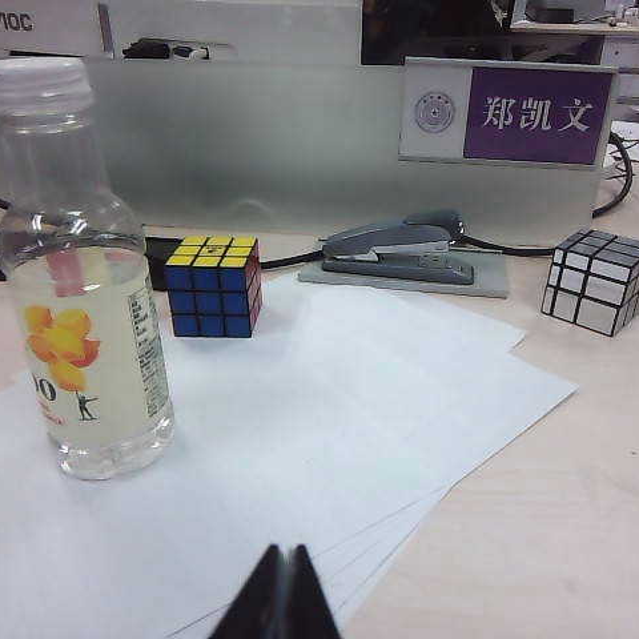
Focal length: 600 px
### Which way, left or right in the camera view, would the grey stapler need to slide to close the horizontal gap with the bottle at [80, 286]?
left

### In a left-right mirrored copy of the photo, which side of the coloured cube at [213, 284] is the bottle at [80, 286] on, left or right?
right

### If the image is cropped to the columns between its right edge and the coloured cube at [213, 284]'s center, is the grey stapler's center inside the crop?
yes

### Suppose scene points in front of the lens get negative z values. Which object's z is the minimum of the two, the bottle at [80, 286] or the coloured cube at [213, 284]?
the coloured cube

